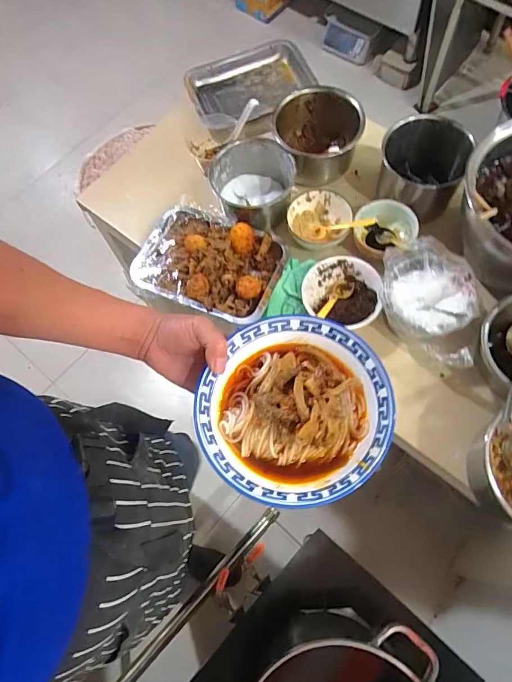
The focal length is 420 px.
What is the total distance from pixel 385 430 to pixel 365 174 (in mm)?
643

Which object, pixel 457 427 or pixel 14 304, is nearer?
pixel 14 304

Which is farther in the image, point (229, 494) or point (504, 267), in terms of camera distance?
point (229, 494)

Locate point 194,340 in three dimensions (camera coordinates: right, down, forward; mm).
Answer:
(-64, 2, 448)

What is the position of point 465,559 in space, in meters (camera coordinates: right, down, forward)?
(0.629, 0.658, 1.189)

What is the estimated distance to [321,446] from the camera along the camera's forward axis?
1.374 feet

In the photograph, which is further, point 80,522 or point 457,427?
point 457,427

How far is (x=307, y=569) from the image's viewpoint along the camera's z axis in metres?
0.913

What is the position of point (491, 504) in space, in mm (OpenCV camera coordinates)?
(657, 459, 1119)

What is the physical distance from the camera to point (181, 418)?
146.8 centimetres

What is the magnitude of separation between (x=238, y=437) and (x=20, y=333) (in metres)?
0.241

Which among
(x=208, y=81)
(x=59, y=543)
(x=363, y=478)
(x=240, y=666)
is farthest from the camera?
(x=208, y=81)

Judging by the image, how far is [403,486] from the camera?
1.241 metres

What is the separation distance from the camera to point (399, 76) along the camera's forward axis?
2007 mm

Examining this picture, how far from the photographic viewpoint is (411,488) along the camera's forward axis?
4.029 feet

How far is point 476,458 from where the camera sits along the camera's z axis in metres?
0.651

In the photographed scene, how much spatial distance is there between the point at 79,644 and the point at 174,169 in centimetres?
83.7

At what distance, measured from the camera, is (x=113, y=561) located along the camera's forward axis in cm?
38.3

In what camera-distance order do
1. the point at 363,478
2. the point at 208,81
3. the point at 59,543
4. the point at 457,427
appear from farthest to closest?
the point at 208,81, the point at 457,427, the point at 363,478, the point at 59,543

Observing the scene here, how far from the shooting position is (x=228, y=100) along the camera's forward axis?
3.334 ft

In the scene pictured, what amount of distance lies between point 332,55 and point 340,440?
7.580 ft

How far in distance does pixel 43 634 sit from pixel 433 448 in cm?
56.2

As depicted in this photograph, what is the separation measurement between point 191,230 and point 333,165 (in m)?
0.303
